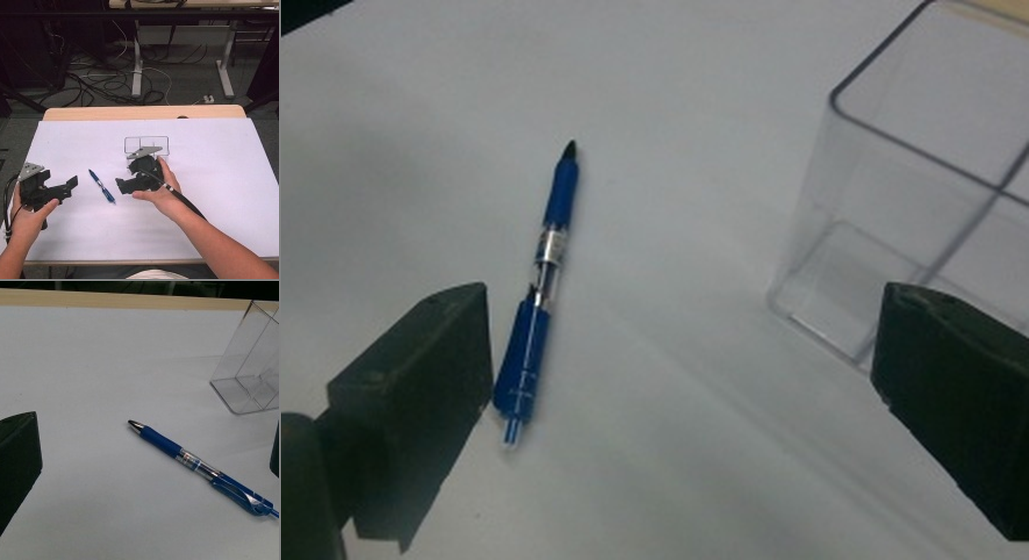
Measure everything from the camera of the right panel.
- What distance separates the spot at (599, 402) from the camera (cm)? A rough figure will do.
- 19 centimeters
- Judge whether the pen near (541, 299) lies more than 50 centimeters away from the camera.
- no
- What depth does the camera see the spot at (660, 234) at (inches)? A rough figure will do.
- 9 inches
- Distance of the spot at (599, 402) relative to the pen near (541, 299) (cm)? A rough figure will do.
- 5 centimeters
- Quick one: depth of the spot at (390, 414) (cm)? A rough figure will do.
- 6 centimeters
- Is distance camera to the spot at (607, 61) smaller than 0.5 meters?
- yes
